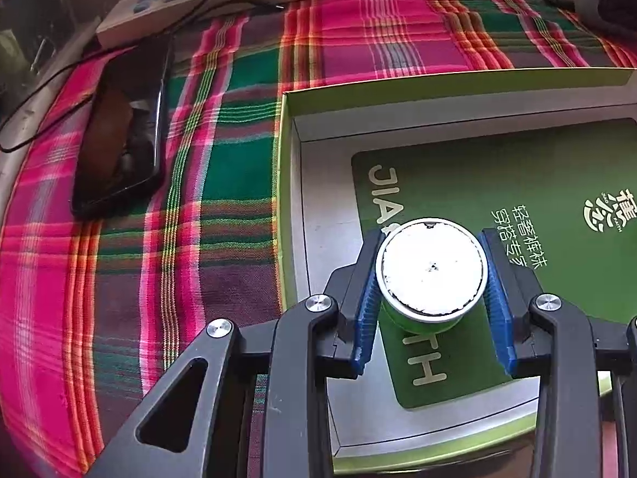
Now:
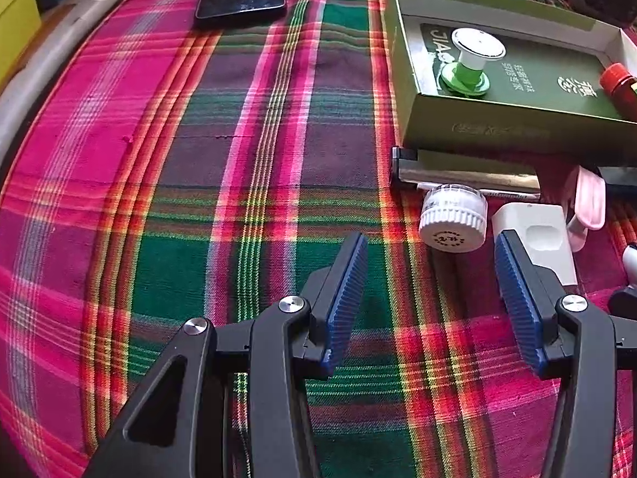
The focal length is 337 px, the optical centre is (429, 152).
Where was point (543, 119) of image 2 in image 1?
hidden
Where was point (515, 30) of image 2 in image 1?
[510, 114]
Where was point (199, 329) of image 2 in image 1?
on the gripper
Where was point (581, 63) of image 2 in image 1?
[614, 149]
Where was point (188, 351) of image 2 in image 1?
on the gripper
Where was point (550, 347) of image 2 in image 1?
on the gripper
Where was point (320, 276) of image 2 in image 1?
on the gripper
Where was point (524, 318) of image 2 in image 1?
on the gripper
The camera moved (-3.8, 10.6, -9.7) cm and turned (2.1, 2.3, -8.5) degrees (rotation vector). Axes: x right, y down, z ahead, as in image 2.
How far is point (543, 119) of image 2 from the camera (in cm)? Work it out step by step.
In image 1: hidden, so can't triangulate
Depth ~ 16.8 cm
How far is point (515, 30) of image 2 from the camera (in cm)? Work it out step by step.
In image 1: (510, 114)
Lens distortion: too large to triangulate
Depth ~ 28.6 cm
